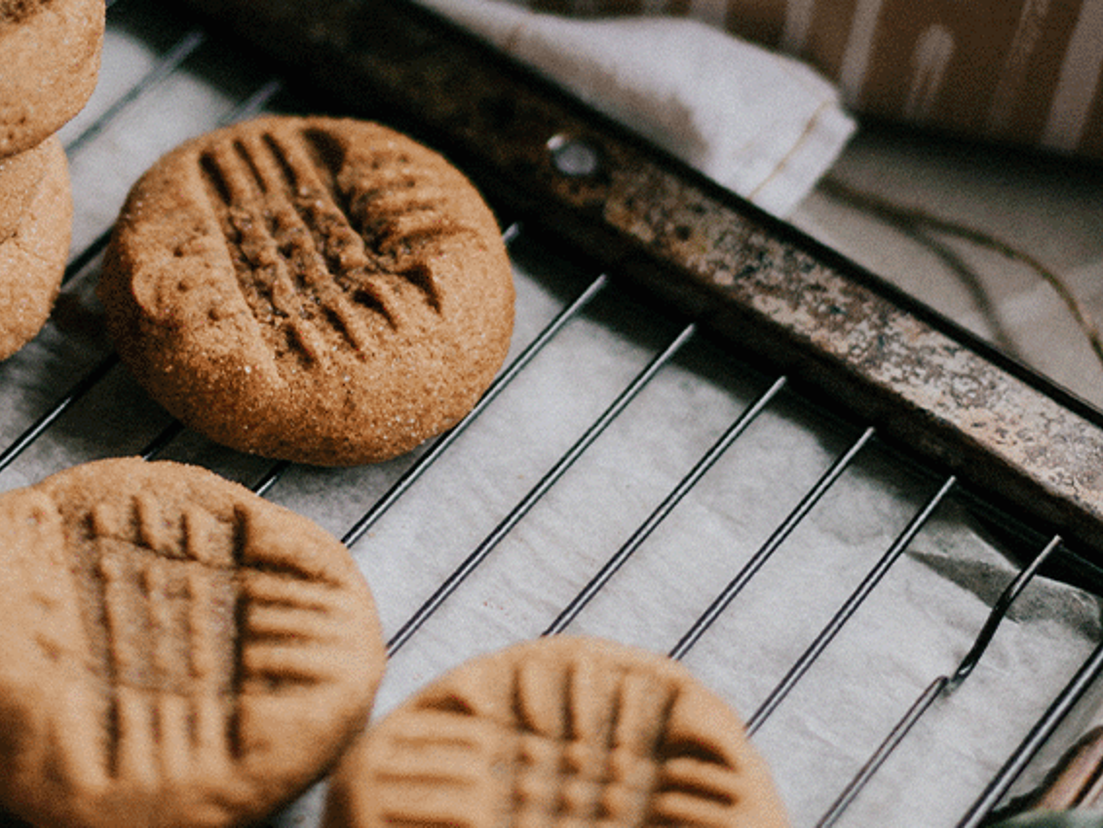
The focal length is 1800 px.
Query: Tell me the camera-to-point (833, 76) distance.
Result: Roughly 0.334 m from the viewpoint.
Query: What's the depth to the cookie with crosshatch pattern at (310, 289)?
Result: About 0.277 m from the camera.
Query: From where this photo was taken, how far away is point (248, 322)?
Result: Close to 0.272 m.
